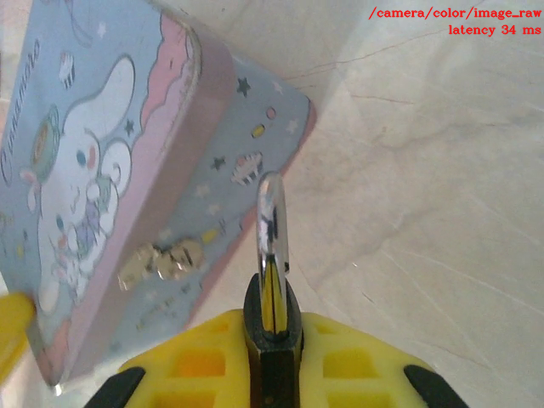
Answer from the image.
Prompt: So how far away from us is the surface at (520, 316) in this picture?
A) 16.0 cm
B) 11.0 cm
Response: B

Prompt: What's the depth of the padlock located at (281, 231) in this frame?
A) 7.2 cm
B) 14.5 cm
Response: A

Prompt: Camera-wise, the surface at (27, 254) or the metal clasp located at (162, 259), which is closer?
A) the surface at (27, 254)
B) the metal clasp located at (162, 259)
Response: B

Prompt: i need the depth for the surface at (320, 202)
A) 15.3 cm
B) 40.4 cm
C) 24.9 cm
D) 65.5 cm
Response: A

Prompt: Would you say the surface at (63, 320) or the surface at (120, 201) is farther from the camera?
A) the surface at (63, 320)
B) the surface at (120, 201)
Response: A

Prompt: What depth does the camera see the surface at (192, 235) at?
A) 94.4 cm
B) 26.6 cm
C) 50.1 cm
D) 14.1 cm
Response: D

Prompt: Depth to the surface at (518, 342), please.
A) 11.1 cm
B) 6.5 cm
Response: A

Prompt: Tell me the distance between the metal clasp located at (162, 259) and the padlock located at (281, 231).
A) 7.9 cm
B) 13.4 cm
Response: A

